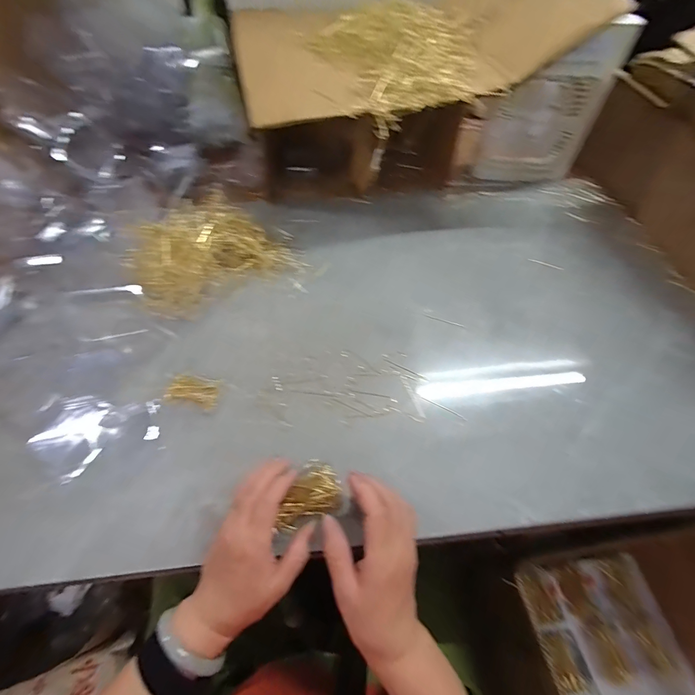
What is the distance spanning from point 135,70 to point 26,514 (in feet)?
2.52

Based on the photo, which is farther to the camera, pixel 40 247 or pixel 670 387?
pixel 40 247

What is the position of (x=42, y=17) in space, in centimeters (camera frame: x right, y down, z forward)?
(-57.0, -61.7, 65.1)

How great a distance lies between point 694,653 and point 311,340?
2.819 feet

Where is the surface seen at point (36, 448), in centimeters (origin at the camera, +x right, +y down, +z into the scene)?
(-36.4, 11.9, 40.7)

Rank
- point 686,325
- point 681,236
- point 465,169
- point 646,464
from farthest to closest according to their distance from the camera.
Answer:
point 465,169, point 681,236, point 686,325, point 646,464

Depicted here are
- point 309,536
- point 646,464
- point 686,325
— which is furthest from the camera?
point 686,325

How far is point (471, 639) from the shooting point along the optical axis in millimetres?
444

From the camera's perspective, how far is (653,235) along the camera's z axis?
0.65 m

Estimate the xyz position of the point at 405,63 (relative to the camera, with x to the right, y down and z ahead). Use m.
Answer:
(0.087, -0.424, 0.519)

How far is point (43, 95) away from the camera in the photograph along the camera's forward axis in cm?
65.0

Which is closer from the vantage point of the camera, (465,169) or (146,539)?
(146,539)

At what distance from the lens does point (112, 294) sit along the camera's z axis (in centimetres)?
48.4

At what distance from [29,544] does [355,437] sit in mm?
352

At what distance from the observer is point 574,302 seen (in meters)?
0.55

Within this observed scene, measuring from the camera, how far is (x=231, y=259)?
1.812ft

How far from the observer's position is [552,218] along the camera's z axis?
2.103 ft

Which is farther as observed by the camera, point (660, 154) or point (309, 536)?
point (660, 154)

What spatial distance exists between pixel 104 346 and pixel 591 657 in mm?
885

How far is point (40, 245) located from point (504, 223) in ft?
2.53

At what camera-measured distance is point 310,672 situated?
1.276 ft

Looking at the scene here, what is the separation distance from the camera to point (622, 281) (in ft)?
1.84

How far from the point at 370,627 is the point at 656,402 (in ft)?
1.40
